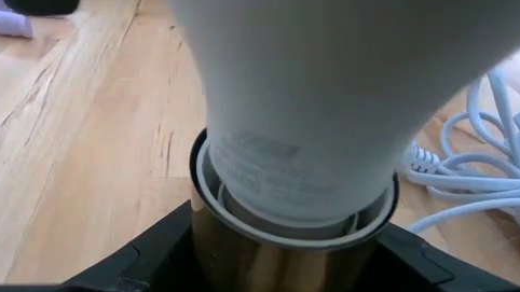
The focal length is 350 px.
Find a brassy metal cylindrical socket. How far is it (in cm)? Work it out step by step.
Position in the image: (281, 276)
Endpoints: (193, 238), (375, 242)
Size in the image = √((375 − 193)² + (242 − 238)²) = 182 px
Physical size ≈ 3.9 cm
Depth = focal length × physical size / size in the image = 350 × 3.9 / 182 = 7.5 cm
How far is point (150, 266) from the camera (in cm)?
6.3
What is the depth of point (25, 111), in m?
0.214
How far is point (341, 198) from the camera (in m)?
0.063
